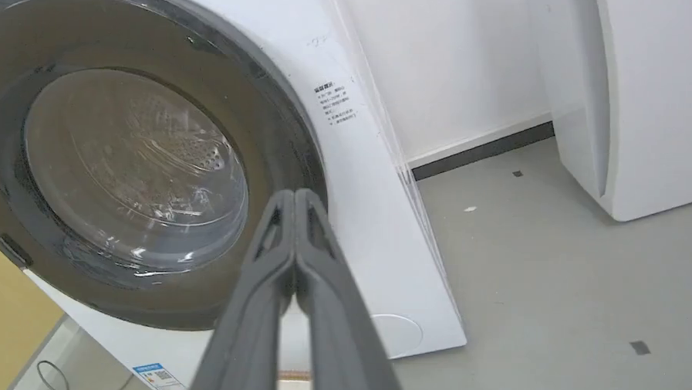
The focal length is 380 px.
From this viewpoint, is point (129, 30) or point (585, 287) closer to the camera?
point (129, 30)

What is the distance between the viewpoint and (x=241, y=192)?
18.89 inches

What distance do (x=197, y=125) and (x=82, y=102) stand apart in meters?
0.146

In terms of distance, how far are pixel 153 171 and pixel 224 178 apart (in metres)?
0.106

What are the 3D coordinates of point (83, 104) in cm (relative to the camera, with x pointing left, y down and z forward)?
(32.3, -11.2, 41.7)

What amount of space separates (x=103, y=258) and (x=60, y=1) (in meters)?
0.364

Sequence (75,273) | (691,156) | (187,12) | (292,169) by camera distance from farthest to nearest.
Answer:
(691,156)
(75,273)
(292,169)
(187,12)

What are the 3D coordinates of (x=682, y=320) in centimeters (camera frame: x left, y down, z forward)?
(-45.0, 16.8, 56.6)

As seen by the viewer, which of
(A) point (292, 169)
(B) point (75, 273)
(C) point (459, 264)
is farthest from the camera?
(C) point (459, 264)

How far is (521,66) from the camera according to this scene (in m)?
0.877

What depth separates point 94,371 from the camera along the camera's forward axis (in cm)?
94.3

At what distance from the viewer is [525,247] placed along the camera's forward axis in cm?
76.2

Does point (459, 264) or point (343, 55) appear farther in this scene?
point (459, 264)

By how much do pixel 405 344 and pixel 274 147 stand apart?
40.3cm

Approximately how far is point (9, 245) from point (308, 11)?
0.518 meters

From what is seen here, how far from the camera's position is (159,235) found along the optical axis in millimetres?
546

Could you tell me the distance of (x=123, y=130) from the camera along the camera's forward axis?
17.66 inches

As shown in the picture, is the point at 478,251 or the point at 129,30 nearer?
the point at 129,30

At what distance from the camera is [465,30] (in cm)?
83.0

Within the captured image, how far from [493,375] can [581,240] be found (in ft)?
0.975

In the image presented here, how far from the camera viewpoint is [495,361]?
617mm

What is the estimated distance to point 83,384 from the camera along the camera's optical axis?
91.6 centimetres

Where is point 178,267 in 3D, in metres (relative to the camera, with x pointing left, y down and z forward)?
(0.251, 0.109, 0.540)
